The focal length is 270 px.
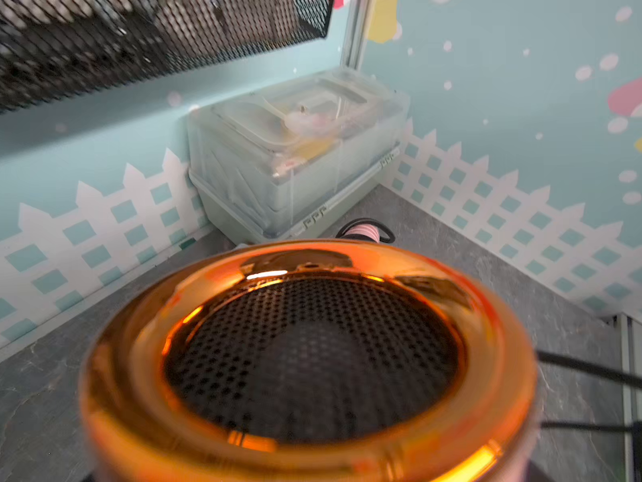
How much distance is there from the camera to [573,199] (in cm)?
51.4

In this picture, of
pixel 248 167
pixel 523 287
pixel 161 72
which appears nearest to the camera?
pixel 161 72

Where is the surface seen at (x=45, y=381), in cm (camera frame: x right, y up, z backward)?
(-34.9, -16.6, -33.8)

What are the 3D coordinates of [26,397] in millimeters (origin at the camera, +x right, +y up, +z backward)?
(-359, -178, -325)

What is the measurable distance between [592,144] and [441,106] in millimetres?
258

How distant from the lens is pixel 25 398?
1.064 ft

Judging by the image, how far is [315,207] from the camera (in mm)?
442

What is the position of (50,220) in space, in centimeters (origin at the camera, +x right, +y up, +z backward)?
(-35.2, 2.5, -34.1)

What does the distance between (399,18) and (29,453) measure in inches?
32.87

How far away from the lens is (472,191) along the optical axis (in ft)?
2.042

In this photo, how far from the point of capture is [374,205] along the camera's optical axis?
0.651m

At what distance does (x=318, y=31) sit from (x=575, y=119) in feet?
1.509

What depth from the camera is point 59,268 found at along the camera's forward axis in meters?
0.379

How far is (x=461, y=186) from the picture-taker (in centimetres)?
63.1

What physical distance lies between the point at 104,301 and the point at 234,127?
0.318 metres

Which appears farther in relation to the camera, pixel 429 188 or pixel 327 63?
pixel 429 188

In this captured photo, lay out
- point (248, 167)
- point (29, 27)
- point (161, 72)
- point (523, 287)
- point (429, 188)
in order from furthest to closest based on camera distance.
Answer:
1. point (429, 188)
2. point (523, 287)
3. point (248, 167)
4. point (161, 72)
5. point (29, 27)

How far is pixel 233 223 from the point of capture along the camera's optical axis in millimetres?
437

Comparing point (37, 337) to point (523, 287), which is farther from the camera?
point (523, 287)

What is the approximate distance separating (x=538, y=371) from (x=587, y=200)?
0.305 meters

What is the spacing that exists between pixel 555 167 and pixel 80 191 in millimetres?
776

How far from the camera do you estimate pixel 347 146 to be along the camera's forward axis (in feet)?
1.464

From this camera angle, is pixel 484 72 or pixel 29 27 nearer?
pixel 29 27
